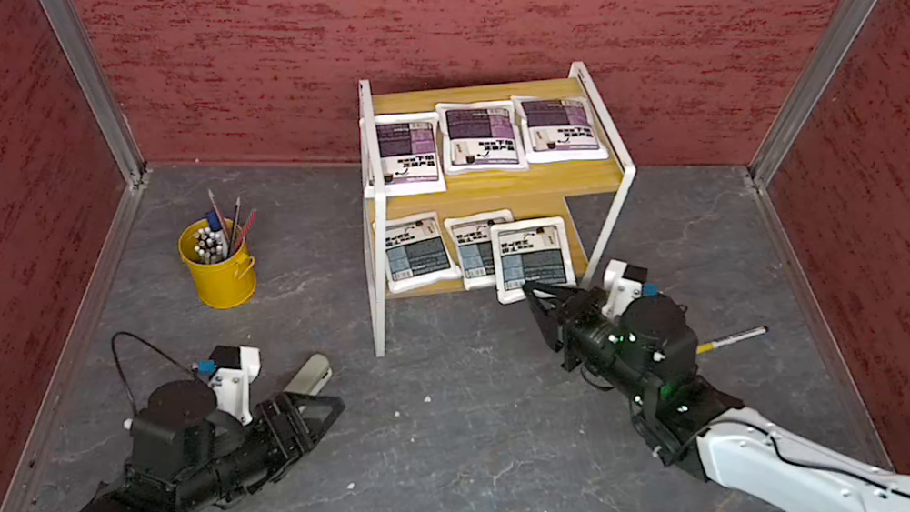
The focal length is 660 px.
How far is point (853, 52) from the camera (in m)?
1.029
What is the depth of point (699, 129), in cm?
120.7
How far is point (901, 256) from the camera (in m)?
0.920
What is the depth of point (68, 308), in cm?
106.6
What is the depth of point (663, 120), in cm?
119.2
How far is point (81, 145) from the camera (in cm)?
110.7
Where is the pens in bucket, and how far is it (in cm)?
(218, 238), 100.0 cm
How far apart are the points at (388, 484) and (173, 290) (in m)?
0.466
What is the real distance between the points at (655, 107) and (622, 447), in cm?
59.9
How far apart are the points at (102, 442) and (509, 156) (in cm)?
66.8
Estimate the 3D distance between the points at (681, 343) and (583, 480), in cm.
33.7
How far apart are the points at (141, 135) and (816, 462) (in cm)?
114.3
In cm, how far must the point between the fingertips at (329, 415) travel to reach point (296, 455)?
10.3
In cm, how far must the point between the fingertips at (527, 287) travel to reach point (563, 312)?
10.6
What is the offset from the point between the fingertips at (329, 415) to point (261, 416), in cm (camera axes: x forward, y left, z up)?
-9.0, 5.5, 2.4
